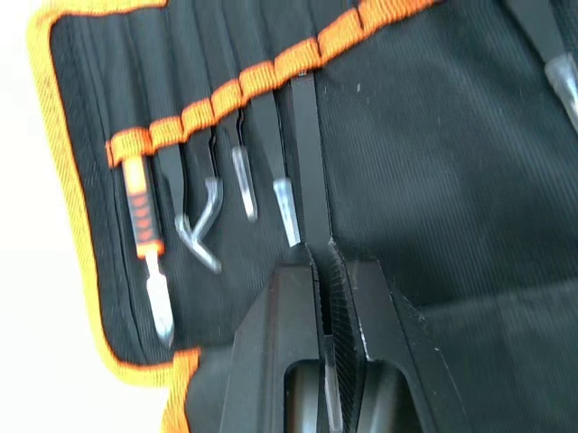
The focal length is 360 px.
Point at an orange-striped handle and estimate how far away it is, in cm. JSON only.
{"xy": [137, 176], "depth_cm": 13.3}
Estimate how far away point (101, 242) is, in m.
0.140
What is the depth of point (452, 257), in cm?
9.2
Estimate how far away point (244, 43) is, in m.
0.124
